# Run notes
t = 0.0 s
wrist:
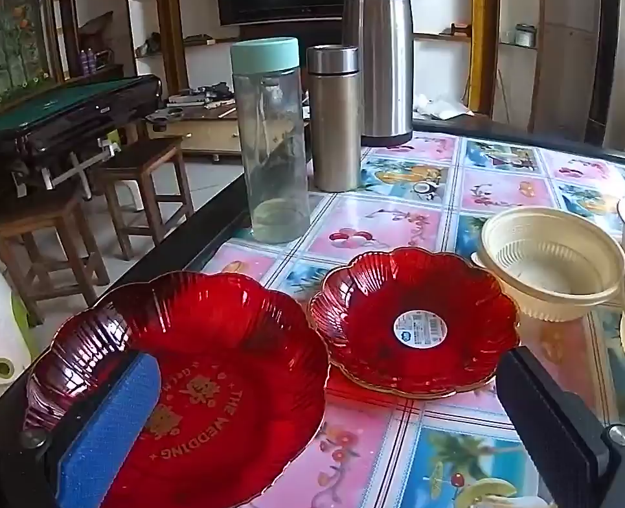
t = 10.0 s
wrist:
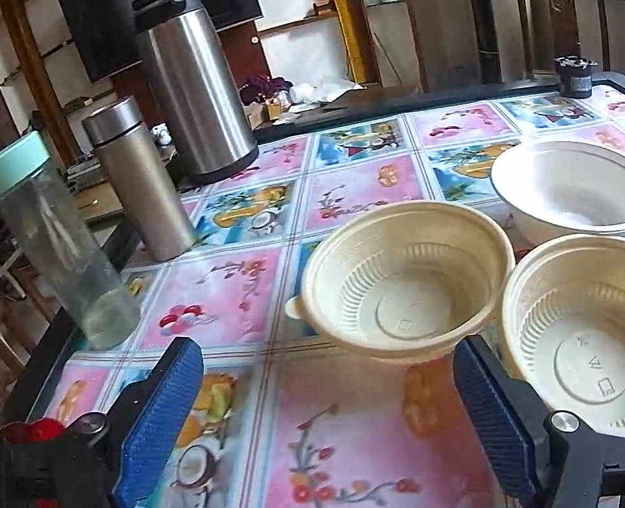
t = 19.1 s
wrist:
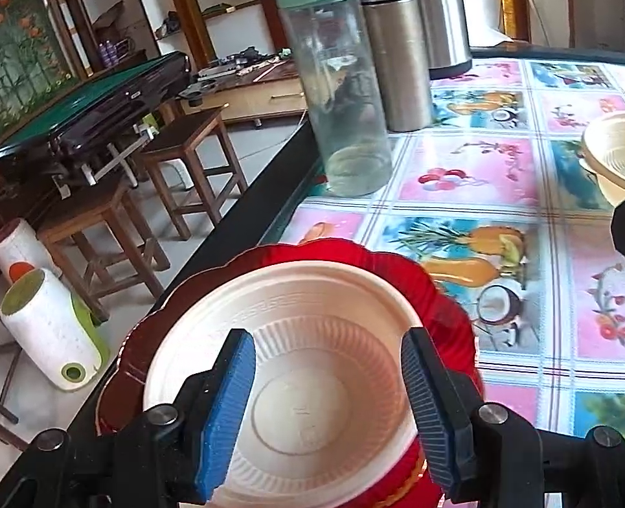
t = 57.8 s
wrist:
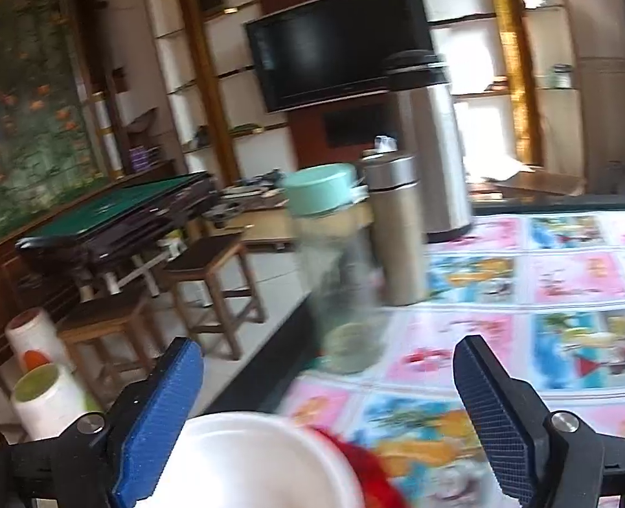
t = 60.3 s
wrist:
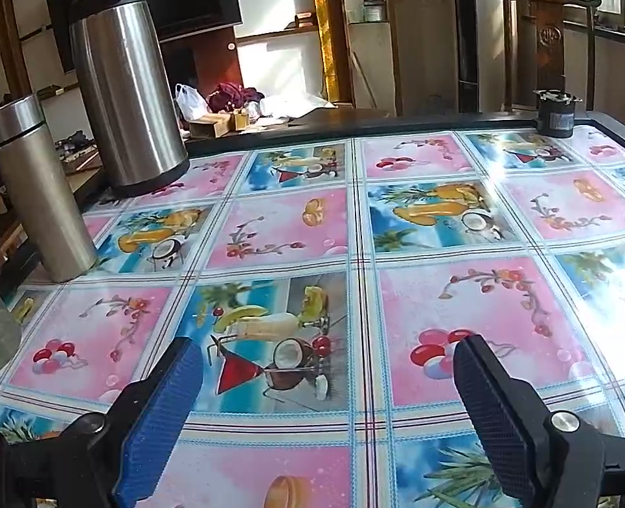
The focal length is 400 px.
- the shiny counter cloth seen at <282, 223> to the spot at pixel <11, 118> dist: 1 ft
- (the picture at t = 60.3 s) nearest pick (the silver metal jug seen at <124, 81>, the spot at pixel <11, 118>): The spot at pixel <11, 118>
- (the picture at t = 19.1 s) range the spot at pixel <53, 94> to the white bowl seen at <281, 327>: 11 ft
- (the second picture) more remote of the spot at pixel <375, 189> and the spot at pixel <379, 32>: The spot at pixel <379, 32>
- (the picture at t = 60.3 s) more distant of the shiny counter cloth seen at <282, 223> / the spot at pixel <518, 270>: The shiny counter cloth seen at <282, 223>
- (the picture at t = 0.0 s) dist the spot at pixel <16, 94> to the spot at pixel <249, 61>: 10 ft
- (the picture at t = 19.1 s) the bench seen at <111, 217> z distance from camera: 4 ft
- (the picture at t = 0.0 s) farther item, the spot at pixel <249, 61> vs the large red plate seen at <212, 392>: The spot at pixel <249, 61>
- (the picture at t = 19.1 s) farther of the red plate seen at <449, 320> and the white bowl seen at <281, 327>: The white bowl
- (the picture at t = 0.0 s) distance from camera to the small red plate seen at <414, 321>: 1 ft
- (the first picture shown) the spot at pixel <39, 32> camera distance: 8 ft
